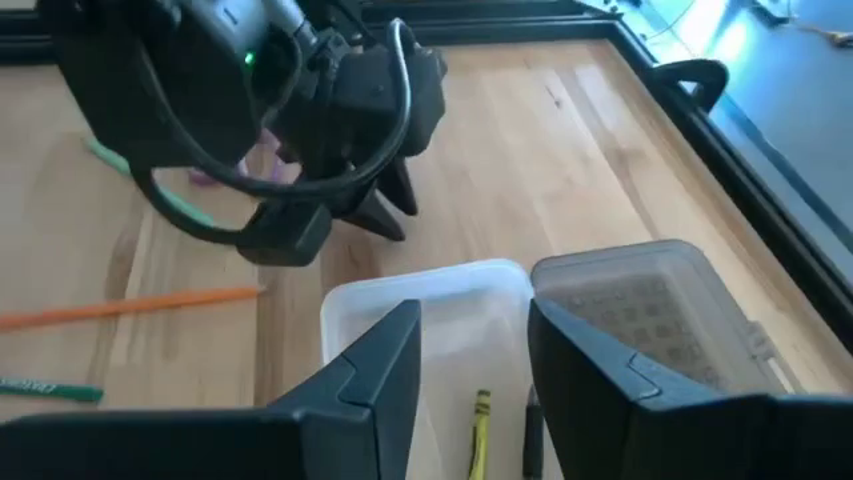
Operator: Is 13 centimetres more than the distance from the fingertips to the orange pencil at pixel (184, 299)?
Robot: No.
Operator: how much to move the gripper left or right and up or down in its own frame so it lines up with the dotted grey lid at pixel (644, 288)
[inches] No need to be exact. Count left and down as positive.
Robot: [-6, 4]
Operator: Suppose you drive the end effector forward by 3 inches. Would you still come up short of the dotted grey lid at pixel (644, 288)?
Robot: Yes.
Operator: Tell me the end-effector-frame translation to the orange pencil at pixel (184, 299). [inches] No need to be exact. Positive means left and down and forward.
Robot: [7, 3, 6]
